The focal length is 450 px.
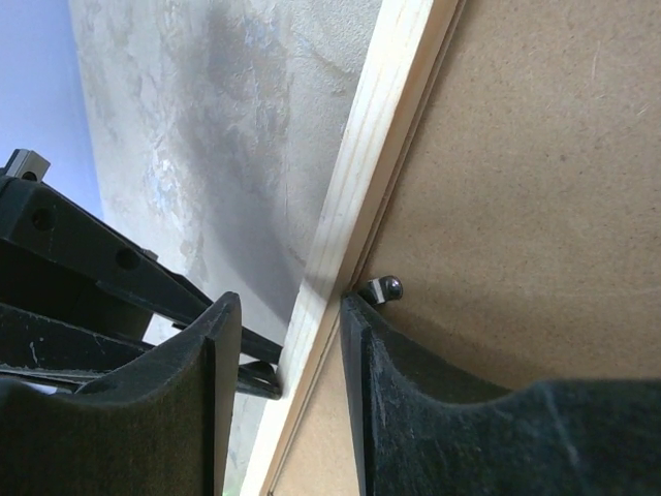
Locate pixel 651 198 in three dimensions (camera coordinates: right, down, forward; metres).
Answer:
(0.055, -0.008, 0.081)

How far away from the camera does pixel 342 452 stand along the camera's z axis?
0.184m

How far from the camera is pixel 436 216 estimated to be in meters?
0.117

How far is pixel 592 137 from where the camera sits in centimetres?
8.5

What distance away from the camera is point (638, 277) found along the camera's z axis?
0.280ft

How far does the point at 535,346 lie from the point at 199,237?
0.221 metres

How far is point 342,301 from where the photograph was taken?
5.53 inches

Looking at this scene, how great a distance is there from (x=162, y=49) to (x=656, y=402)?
0.286 meters

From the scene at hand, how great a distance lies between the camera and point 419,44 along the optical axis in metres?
0.102

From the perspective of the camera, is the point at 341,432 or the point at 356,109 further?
the point at 341,432

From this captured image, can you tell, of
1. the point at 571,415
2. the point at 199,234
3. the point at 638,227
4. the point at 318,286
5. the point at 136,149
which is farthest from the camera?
the point at 136,149

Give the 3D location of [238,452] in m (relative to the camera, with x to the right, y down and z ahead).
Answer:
(-0.065, 0.144, 0.308)

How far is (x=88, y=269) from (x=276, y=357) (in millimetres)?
82

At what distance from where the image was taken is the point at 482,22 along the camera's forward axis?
0.096 m

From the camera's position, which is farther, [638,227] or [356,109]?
[356,109]

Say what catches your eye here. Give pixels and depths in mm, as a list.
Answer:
- moulding (366, 145): 119 mm

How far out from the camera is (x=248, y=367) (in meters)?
0.187

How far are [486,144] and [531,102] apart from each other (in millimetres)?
12
